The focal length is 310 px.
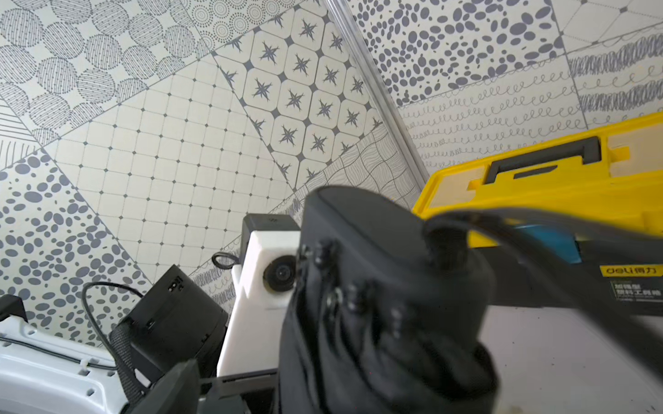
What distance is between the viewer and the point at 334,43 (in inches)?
30.23

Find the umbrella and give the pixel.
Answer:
[381,312]

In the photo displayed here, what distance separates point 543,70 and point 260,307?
586mm

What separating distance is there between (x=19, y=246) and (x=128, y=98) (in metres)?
0.314

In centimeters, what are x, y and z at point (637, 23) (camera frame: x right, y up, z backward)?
(38.0, 21.5, -41.8)

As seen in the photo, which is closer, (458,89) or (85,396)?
(85,396)

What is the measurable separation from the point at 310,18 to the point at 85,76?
49.4 cm

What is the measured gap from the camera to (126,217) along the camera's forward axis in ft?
1.869

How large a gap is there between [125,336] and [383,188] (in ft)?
2.410

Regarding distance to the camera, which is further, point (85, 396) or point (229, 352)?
point (85, 396)

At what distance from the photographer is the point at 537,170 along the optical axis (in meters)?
0.441

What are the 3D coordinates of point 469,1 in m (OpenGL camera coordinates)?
(0.233, 0.329, -0.544)

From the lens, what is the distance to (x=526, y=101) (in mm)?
574

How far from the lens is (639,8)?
1.337 ft

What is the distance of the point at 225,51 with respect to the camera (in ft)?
2.095

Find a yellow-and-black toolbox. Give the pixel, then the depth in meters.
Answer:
(581, 180), 0.382 meters

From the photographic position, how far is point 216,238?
2.151 feet

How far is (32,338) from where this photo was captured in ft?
0.875

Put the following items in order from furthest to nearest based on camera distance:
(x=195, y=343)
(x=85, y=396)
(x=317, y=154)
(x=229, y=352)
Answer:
1. (x=317, y=154)
2. (x=85, y=396)
3. (x=195, y=343)
4. (x=229, y=352)
